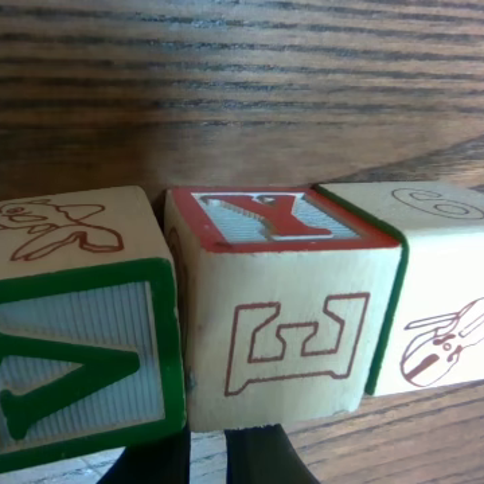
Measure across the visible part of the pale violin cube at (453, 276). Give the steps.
Real span ~ 3.6 cm
Opposite edges: (438, 184), (471, 381)
Span in pixels = sqrt((471 - 438)**2 + (381 - 184)**2) = 200 px
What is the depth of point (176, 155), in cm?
7.7
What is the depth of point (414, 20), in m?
0.08
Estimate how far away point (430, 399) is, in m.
0.12
